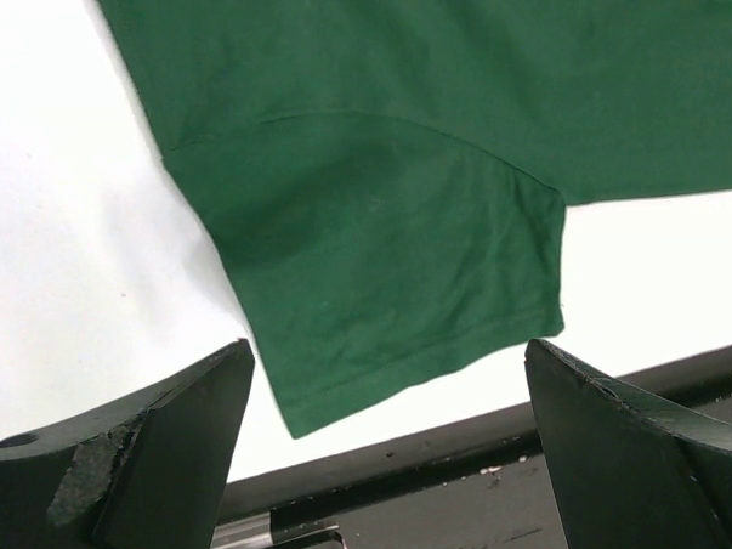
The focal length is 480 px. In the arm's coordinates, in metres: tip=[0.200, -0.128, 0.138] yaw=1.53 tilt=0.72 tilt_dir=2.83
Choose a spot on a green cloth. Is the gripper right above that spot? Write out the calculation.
Green cloth: at (381, 158)
Spot straight below the gripper: (339, 285)
Offset right in the picture ≈ 0.024 m
Offset up in the picture ≈ 0.070 m
Picture right, in the arm's axes = (cos(yaw), sin(yaw)) = (cos(1.53), sin(1.53)) = (0.041, 0.999)
Picture up, in the arm's axes = (-sin(yaw), cos(yaw)) = (-0.999, 0.041)
Move = offset right × picture right + offset up × picture up = 0.024 × (0.041, 0.999) + 0.070 × (-0.999, 0.041) = (-0.069, 0.027) m
New position = tip + move = (0.200, -0.128) + (-0.069, 0.027) = (0.131, -0.101) m
Distance to move = √((-0.069)² + 0.027²) = 0.074 m
Lined up (within 0.02 m)? 0.074 ≥ 0.02, so no
